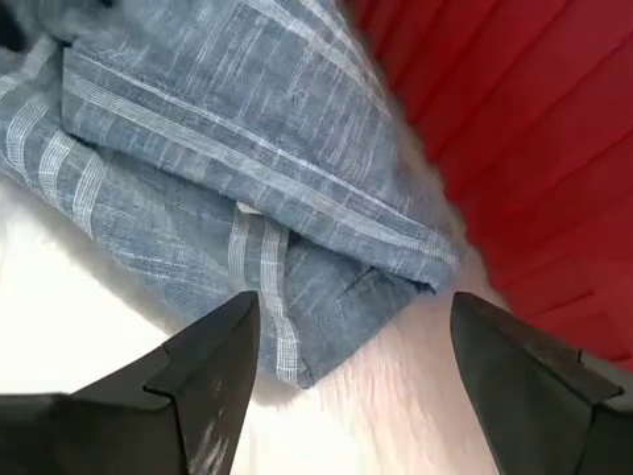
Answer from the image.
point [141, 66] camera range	18.8 cm
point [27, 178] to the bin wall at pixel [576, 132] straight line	24.6 cm
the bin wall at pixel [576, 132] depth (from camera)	19.2 cm
